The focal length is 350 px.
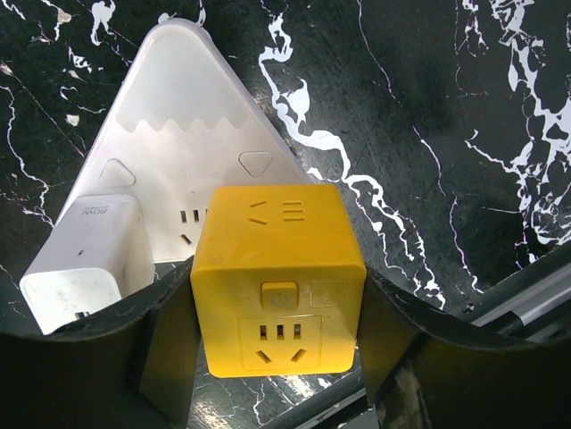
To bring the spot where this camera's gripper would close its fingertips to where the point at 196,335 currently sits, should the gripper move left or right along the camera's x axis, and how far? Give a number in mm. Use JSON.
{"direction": "left", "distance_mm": 30}

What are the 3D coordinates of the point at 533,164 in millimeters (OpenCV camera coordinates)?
(172, -37, 241)

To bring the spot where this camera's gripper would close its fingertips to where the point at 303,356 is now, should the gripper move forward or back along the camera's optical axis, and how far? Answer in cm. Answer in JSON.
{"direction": "back", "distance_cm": 1.8}

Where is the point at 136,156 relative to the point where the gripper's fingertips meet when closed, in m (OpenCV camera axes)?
(-0.067, -0.047, 0.008)

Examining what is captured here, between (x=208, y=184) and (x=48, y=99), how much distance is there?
100 mm

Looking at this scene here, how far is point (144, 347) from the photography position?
0.249 ft

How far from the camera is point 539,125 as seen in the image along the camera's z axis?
23.1 cm

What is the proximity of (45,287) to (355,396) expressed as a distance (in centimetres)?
26.0

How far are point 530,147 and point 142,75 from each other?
245mm

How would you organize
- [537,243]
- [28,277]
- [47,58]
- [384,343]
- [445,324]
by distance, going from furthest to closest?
[537,243]
[47,58]
[28,277]
[384,343]
[445,324]

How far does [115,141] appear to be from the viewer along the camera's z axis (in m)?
0.15

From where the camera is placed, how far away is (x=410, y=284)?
25.8 cm

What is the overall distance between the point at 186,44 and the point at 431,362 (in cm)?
14.0

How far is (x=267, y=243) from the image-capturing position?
0.401ft

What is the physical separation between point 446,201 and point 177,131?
0.598ft

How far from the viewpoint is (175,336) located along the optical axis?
9.7cm

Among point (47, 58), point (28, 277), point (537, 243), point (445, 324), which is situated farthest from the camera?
point (537, 243)

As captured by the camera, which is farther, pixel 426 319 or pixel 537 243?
pixel 537 243

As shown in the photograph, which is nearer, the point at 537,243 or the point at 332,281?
the point at 332,281

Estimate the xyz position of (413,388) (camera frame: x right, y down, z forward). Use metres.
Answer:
(0.029, 0.039, 0.078)

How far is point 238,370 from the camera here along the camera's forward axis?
0.436 feet

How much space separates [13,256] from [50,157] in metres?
0.07

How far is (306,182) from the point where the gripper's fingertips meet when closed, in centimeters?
4.8

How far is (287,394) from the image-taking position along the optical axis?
0.900 ft

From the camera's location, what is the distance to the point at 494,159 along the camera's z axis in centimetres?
23.4

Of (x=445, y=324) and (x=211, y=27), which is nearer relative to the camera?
(x=445, y=324)

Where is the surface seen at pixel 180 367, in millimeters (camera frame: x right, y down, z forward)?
(-31, 44, 102)
